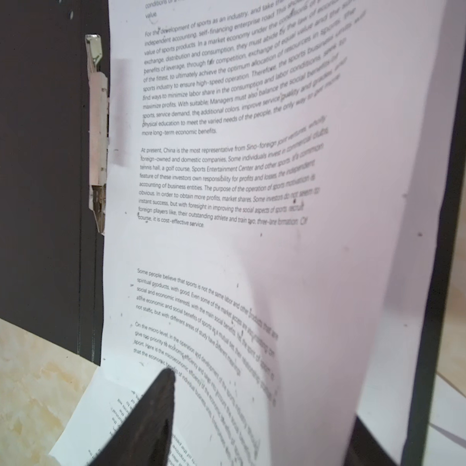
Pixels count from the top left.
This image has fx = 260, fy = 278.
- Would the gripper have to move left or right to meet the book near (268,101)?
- right
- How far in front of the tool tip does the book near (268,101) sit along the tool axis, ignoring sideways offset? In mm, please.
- ~101 millimeters
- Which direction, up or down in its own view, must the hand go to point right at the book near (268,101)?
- up
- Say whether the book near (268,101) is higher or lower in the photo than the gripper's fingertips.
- higher
